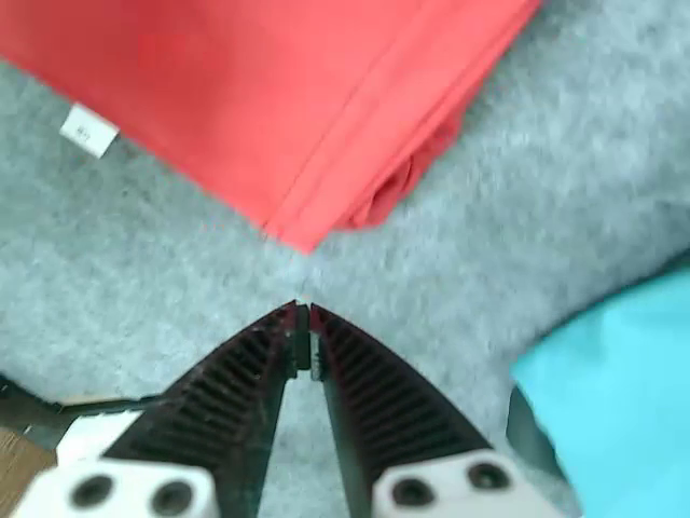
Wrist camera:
The camera is separated from point (675, 221) by 168 mm.
A straight line from point (44, 463) to point (47, 400) would be 50 mm long.
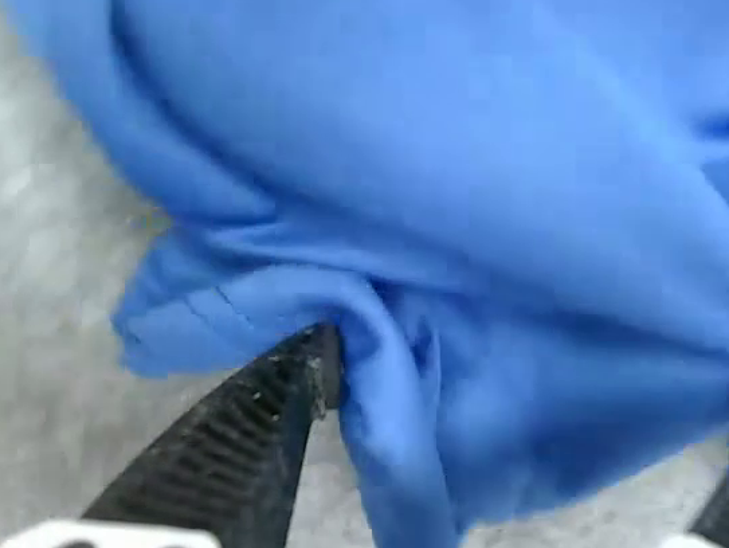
The camera is separated from point (163, 400) by 159 mm.
A straight line from point (188, 442) to point (313, 340) would be 39 mm long.
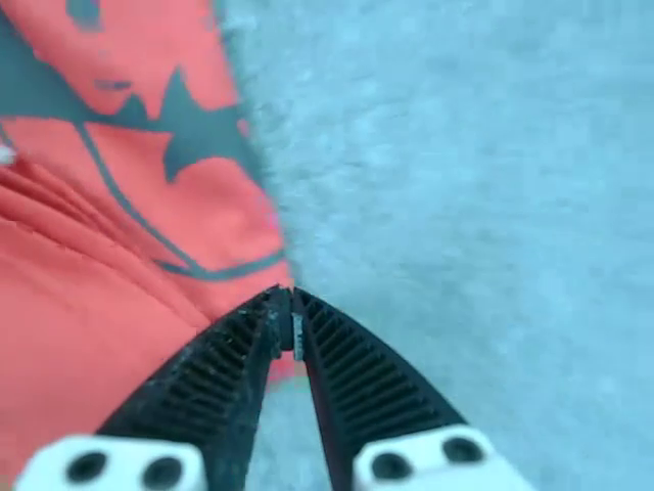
The camera is separated from point (307, 244) by 180 mm.
A straight line from point (26, 113) to point (307, 244) would be 100 mm long.
